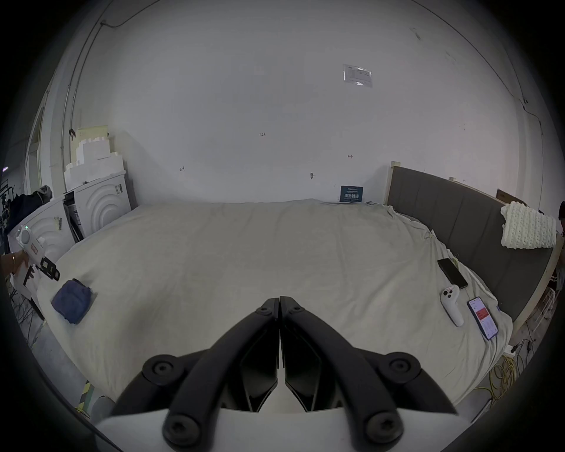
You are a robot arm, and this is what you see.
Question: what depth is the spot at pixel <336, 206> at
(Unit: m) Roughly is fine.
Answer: Approximately 1.02 metres.

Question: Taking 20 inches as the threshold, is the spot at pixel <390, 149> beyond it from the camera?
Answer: Yes

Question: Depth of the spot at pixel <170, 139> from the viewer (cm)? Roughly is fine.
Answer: It's 99 centimetres away.

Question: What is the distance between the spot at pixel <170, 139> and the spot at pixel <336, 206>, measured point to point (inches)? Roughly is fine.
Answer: Roughly 52 inches in a straight line.

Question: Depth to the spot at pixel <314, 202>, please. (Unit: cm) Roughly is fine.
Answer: Its depth is about 109 centimetres.

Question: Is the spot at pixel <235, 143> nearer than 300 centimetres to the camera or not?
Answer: Yes

